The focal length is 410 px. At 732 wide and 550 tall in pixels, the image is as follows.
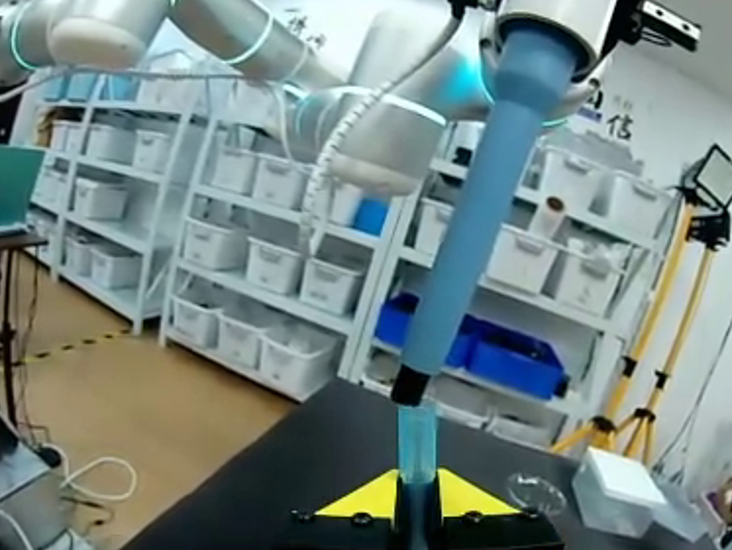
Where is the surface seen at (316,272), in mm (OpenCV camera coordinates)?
(-239, -17, 2011)

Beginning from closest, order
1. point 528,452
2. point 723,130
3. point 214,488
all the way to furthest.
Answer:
point 214,488
point 528,452
point 723,130

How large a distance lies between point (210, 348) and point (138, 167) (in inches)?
48.42

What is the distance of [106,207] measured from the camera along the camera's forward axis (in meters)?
2.642

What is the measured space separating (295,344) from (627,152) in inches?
83.75

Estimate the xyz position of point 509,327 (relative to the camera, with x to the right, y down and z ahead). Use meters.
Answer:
(0.806, 0.286, 2.229)

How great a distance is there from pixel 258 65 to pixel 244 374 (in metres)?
1.815

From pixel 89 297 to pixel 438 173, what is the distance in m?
2.581

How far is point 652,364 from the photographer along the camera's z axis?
190.5cm

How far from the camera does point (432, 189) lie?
85.09 inches

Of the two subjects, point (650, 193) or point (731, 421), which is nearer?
point (650, 193)

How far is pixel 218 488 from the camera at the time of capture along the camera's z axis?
0.344m

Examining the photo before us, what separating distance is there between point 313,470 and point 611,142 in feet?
7.709

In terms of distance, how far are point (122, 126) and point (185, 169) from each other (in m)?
1.172

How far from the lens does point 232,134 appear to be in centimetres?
252.7

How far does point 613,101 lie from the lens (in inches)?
77.63

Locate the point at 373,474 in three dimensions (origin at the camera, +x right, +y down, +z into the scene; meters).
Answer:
(0.005, 0.234, 0.450)

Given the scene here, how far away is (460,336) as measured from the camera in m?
1.706

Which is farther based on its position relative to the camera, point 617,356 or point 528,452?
point 617,356

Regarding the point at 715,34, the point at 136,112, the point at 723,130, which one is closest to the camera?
the point at 715,34

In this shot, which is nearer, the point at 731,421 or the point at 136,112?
the point at 731,421

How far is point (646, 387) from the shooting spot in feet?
6.286

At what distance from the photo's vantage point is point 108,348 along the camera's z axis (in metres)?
1.992
